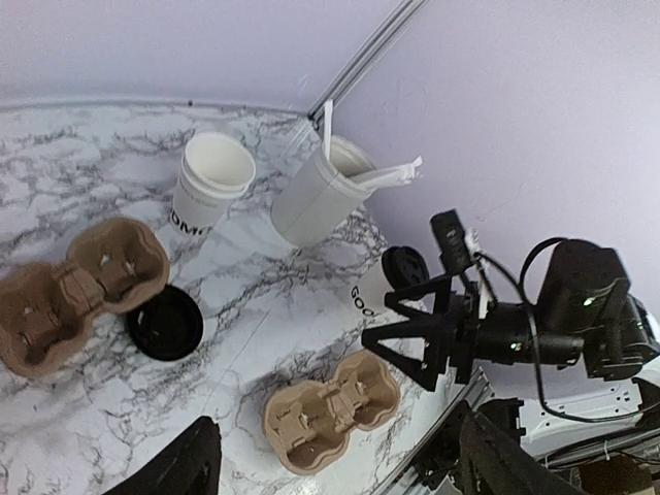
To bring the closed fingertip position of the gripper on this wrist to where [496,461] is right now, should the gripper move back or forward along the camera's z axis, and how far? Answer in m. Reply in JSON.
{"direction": "back", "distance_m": 0.026}

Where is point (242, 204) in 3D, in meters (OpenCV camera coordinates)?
(-0.148, -0.078, 0.534)

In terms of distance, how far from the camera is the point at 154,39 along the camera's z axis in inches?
17.15

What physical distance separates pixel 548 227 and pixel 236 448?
610mm

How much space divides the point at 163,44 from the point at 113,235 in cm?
34.5

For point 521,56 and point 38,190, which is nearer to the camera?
point 38,190

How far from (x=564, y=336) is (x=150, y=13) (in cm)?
65.8

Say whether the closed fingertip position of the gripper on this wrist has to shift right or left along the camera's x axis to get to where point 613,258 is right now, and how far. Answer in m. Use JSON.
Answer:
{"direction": "right", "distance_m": 0.218}

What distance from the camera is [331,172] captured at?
458 mm

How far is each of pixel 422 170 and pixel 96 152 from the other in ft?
2.011

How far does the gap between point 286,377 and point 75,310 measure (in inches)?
10.44

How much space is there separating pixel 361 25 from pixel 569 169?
51.4cm

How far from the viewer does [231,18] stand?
0.480 m

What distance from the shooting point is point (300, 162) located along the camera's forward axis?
0.683m

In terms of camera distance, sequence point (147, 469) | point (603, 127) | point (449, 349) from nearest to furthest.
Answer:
point (147, 469), point (449, 349), point (603, 127)

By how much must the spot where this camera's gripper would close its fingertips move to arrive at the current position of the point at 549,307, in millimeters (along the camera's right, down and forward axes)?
(168, -11, 146)

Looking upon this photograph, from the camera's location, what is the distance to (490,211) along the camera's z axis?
63.3 cm

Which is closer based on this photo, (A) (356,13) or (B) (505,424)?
(B) (505,424)

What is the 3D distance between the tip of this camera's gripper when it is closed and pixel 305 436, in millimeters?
346

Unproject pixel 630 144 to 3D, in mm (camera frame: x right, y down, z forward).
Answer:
(502, -187, 428)

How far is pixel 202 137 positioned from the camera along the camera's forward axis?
37.4 cm

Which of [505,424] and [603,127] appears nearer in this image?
[505,424]

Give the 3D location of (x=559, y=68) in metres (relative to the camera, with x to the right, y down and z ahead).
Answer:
(0.403, -0.336, 0.480)

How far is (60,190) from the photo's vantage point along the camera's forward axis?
13.73 inches

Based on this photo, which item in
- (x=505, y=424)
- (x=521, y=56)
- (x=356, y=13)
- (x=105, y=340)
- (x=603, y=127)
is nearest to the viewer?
(x=105, y=340)

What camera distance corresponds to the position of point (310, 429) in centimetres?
39.9

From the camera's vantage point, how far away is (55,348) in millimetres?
238
